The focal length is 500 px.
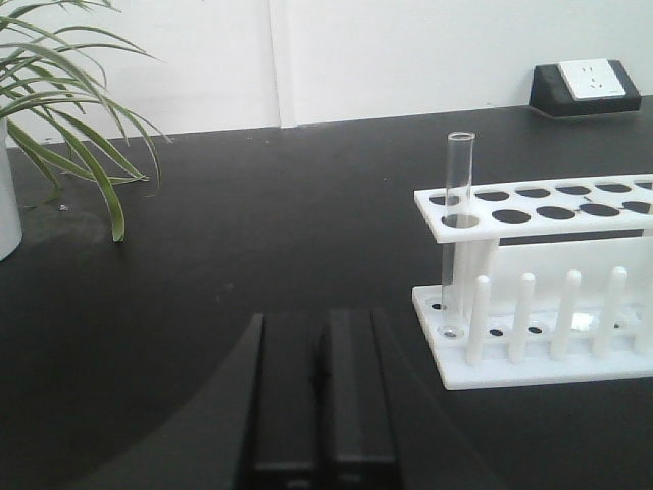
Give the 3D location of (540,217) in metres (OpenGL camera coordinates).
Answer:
(0.143, 0.004, -0.325)

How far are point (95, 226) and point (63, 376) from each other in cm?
24.0

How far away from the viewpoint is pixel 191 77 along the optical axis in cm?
82.2

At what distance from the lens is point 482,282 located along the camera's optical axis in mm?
309

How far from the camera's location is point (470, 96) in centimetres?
89.0

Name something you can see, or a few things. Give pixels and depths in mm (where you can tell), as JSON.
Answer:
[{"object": "white pot", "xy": [5, 195]}, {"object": "plant", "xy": [80, 126], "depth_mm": 624}, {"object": "black table", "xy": [256, 226], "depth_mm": 540}]

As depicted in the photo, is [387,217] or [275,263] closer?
[275,263]

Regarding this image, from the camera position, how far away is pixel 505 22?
84.0 centimetres

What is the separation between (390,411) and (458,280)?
29.7 cm

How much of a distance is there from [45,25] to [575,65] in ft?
2.808

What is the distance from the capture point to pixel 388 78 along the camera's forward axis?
33.84 inches

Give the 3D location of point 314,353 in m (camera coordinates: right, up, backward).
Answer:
(-0.001, -0.025, -0.098)

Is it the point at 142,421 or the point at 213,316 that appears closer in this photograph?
the point at 142,421

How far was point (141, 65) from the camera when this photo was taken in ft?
2.643

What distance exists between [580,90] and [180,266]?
711mm

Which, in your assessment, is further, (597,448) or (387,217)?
(387,217)

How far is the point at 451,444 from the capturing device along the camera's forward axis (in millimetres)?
71

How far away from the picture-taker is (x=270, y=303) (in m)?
0.415
